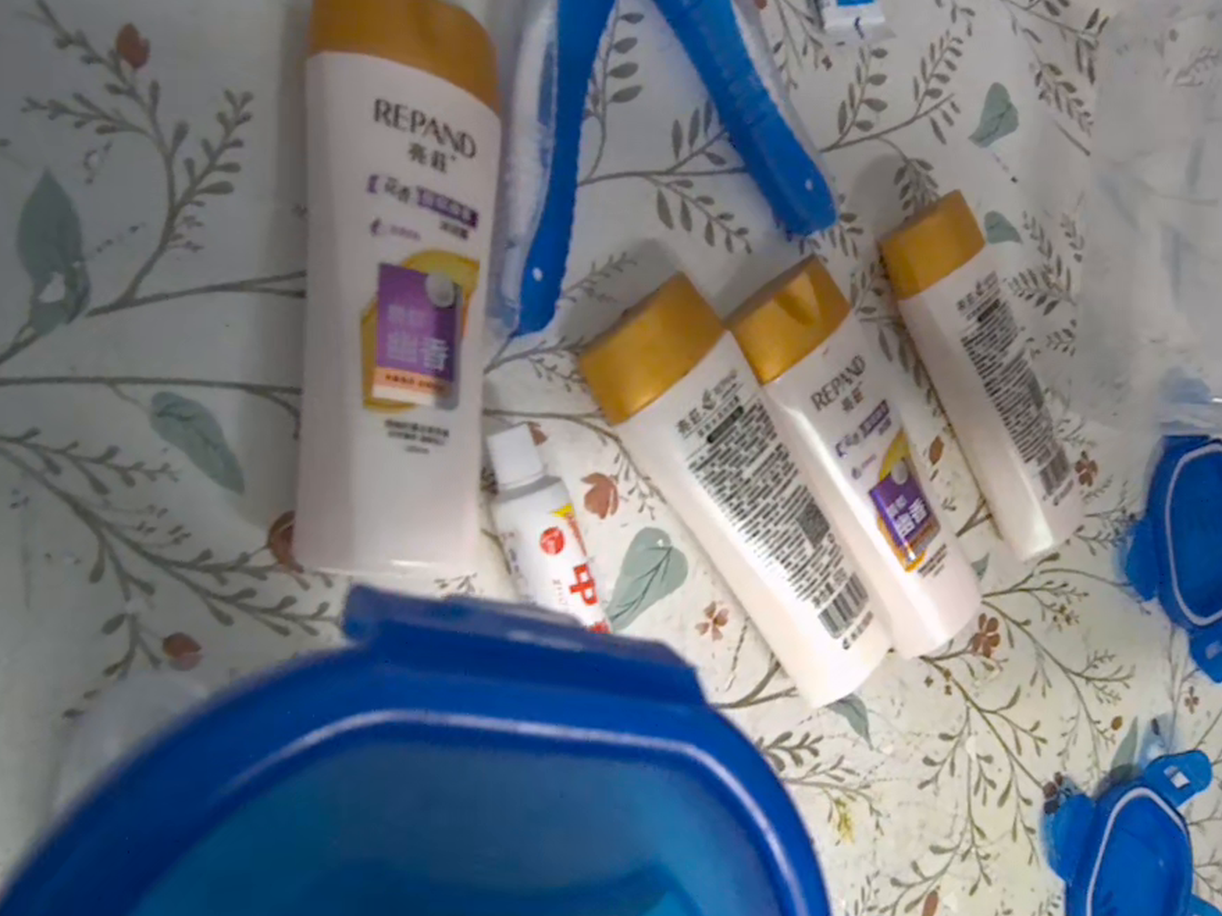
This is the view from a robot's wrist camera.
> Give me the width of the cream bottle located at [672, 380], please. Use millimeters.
34 millimeters
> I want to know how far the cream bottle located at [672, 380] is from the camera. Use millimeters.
239 millimeters
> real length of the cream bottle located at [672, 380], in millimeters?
116 millimeters
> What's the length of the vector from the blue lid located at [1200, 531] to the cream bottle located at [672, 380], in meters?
0.307 meters
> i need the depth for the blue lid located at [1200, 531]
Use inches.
17.2 inches
